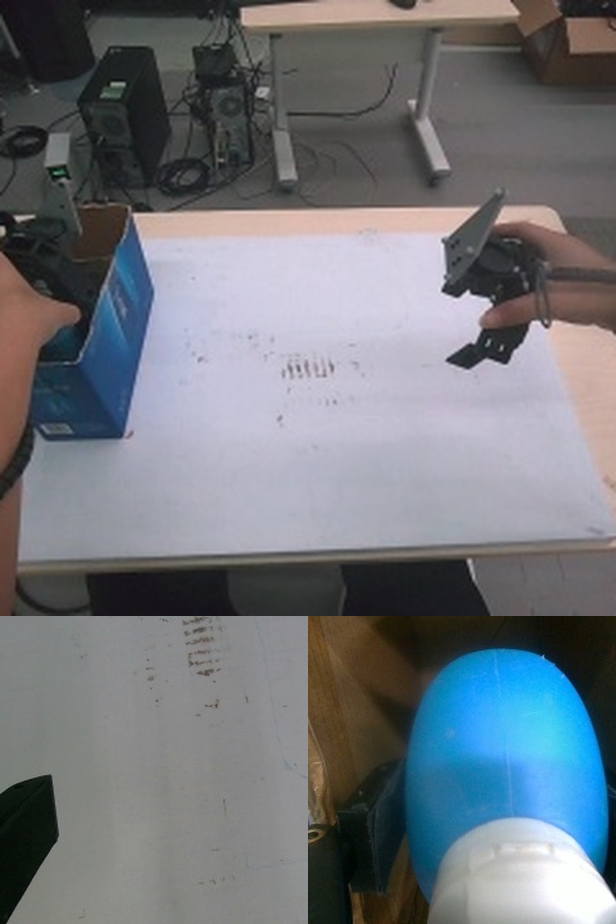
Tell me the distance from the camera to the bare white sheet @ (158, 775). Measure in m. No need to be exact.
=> 0.26
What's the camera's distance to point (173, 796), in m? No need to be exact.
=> 0.25
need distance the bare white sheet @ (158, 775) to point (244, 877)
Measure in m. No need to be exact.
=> 0.12
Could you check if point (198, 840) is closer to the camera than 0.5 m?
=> yes
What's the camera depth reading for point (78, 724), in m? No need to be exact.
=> 0.26
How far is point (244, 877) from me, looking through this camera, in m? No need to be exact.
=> 0.25
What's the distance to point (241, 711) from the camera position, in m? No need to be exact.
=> 0.27
